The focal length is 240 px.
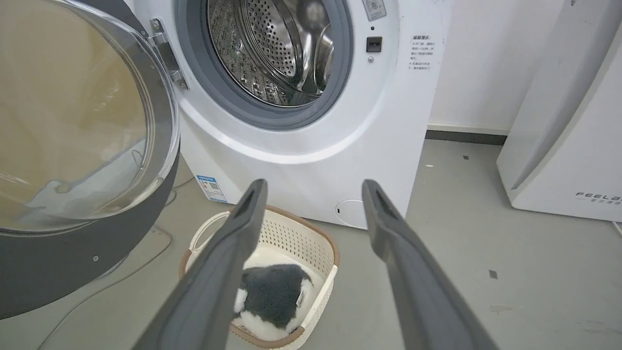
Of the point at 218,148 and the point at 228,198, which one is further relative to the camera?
the point at 228,198

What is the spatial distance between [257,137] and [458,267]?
1.906 feet

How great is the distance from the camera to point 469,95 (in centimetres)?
81.8

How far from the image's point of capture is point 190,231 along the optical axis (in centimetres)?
75.3

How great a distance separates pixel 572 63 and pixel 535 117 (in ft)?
0.509

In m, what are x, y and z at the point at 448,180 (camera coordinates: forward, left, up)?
(0.794, -0.464, -0.026)

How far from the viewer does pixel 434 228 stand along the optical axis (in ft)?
2.176

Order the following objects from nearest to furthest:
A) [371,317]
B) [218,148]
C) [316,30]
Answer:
[371,317], [218,148], [316,30]

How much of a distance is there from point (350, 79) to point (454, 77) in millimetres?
590

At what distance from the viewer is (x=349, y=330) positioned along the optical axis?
1.637 ft

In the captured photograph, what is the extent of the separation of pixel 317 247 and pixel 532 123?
2.066ft

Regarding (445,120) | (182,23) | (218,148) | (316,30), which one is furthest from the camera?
(445,120)

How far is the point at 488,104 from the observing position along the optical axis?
815 millimetres

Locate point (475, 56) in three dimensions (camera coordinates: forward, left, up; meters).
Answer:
(0.740, -0.524, 0.368)

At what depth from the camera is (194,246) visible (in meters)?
0.512

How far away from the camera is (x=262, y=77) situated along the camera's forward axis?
77.0 cm

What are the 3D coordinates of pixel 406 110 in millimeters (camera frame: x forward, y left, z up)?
(395, -160, 103)

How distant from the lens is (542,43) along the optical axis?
0.660 meters

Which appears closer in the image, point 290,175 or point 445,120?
point 290,175

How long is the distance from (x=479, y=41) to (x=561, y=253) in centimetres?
63.1

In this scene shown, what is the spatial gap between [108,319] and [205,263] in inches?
30.01

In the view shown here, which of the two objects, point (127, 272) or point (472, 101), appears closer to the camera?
point (127, 272)

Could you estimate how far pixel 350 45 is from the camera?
0.375 metres
